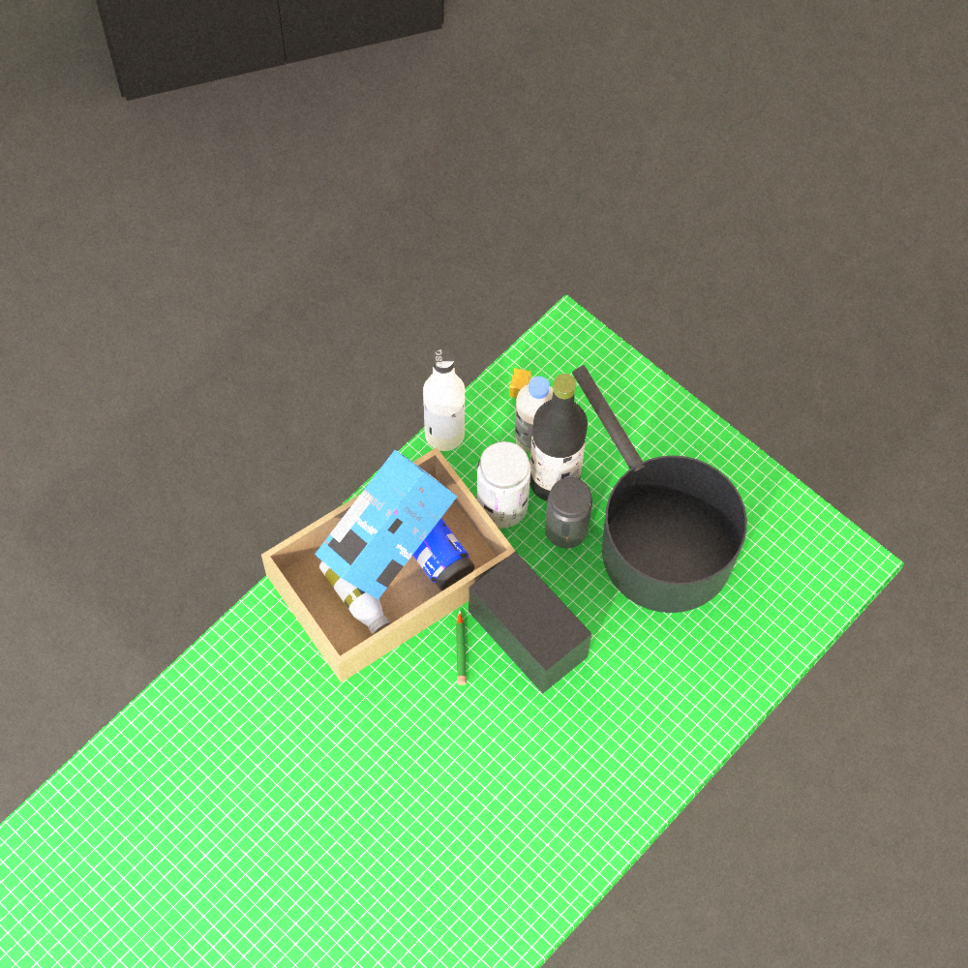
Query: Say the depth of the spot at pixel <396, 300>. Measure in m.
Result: Approx. 3.95 meters
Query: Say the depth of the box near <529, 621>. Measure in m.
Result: Approx. 2.56 meters
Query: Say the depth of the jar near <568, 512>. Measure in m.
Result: Approx. 2.60 meters
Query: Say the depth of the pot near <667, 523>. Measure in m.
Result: Approx. 2.73 meters
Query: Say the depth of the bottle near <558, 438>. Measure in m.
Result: Approx. 2.57 meters
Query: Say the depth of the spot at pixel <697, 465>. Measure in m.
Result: Approx. 2.66 meters
